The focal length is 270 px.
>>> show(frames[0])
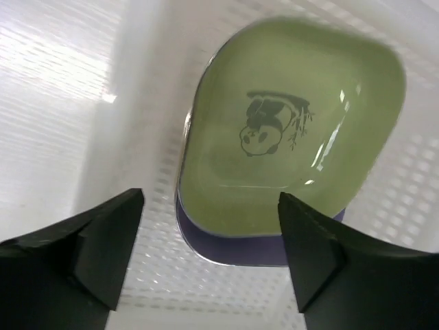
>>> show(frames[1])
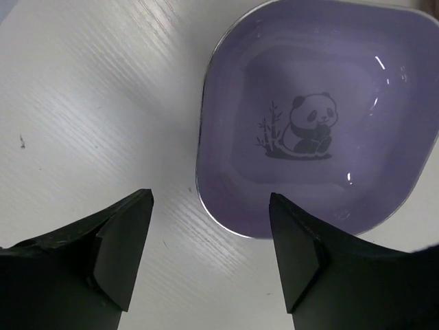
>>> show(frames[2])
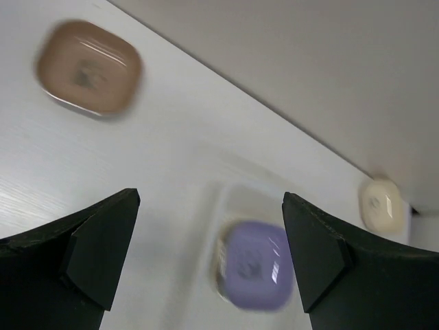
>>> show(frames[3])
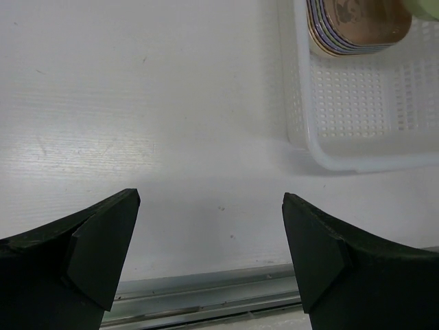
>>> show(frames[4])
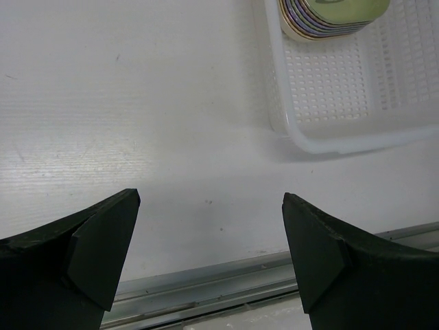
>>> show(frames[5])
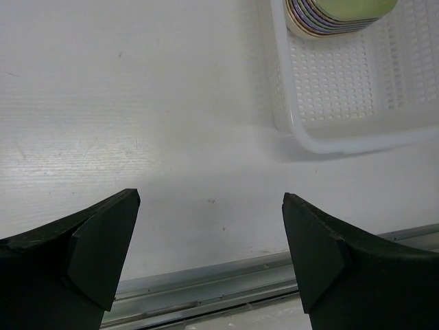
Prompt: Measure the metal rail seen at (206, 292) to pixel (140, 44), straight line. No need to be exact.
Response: 32 centimeters.

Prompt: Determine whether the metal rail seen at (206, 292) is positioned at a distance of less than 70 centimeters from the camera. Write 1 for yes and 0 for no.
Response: 1

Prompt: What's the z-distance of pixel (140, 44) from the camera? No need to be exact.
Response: 33 centimeters.

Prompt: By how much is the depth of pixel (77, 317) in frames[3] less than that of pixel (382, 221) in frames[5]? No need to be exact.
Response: 34 centimeters.

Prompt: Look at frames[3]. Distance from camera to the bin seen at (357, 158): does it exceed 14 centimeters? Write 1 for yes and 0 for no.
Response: 1

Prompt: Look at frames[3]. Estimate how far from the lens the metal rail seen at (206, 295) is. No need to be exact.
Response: 35 centimeters.

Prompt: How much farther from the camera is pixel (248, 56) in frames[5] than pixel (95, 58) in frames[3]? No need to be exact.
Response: 5 centimeters.

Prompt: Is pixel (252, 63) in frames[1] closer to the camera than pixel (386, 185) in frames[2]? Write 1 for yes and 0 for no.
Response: 1

